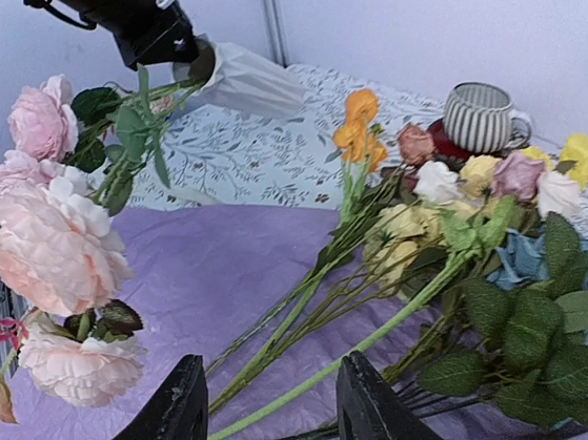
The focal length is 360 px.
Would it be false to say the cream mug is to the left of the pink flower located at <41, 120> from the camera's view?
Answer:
yes
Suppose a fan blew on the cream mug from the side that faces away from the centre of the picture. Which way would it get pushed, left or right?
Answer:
left
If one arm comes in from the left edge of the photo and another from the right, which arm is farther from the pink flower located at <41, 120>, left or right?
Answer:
right
